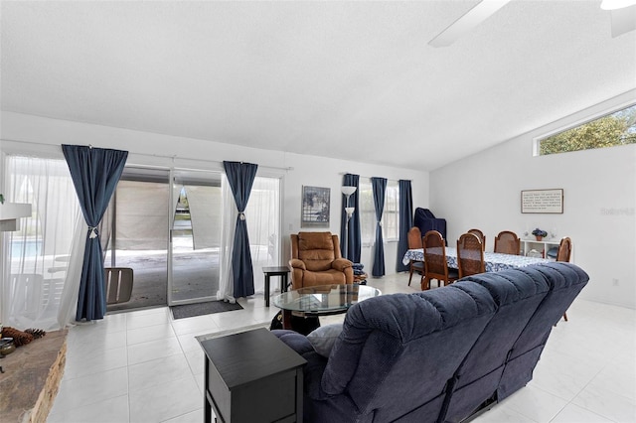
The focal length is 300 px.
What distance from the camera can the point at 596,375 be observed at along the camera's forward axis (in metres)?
2.35

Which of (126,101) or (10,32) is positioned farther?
(126,101)

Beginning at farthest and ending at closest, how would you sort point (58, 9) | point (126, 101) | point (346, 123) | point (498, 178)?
point (498, 178) → point (346, 123) → point (126, 101) → point (58, 9)

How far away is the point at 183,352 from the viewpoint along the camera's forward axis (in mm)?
2689

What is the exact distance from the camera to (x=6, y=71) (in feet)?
8.26

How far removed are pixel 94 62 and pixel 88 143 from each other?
50.0 inches

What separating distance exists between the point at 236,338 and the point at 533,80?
4.30 meters

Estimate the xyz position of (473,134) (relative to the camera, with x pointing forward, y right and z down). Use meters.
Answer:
(5.05, 2.62, -1.30)

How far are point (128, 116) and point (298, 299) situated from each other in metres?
2.76

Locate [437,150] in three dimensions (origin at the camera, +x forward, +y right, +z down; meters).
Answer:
(5.59, 2.24, -1.14)

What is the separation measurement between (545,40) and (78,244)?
5.33 metres

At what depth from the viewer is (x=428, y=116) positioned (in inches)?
164

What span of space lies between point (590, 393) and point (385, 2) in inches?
126

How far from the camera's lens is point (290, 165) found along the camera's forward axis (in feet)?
16.1

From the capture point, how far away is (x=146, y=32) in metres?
2.26

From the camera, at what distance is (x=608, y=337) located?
313 cm

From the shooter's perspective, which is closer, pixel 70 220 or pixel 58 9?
pixel 58 9

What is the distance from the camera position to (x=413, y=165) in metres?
6.28

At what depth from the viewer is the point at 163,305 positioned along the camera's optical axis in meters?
4.04

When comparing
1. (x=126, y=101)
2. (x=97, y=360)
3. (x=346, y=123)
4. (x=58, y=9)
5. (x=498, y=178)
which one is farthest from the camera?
(x=498, y=178)

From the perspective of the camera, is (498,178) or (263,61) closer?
(263,61)

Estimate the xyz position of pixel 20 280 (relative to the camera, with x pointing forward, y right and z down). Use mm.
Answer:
(3141, -3124, 725)

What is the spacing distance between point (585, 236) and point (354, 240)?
3567mm
